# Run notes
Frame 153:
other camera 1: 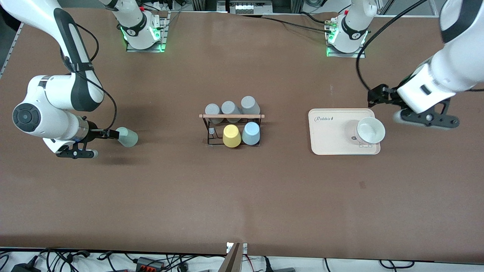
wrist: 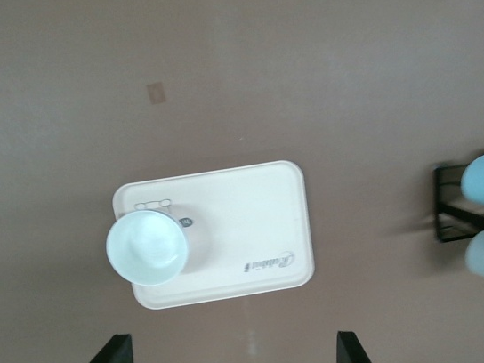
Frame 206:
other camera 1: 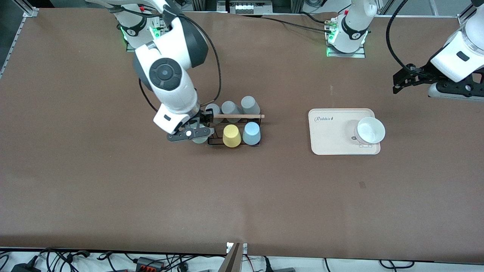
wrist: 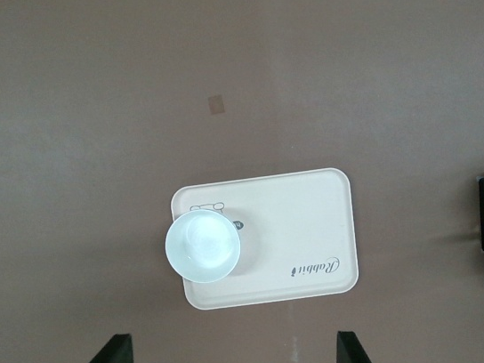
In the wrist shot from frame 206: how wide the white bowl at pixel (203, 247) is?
It measures about 11.9 centimetres.
